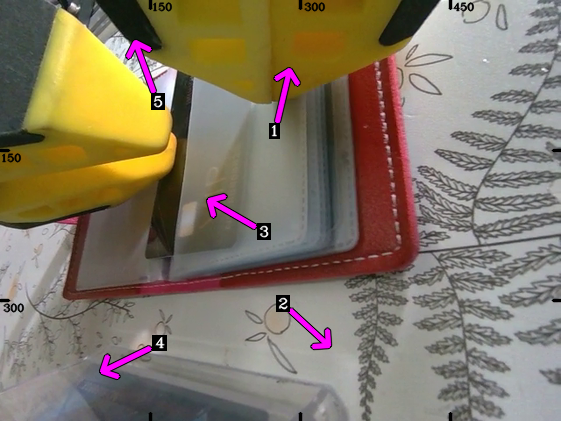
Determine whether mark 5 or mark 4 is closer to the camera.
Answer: mark 5
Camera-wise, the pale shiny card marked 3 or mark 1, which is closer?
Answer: mark 1
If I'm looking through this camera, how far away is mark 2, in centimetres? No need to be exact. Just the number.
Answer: 8
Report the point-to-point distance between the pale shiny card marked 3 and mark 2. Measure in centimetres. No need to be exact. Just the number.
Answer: 6
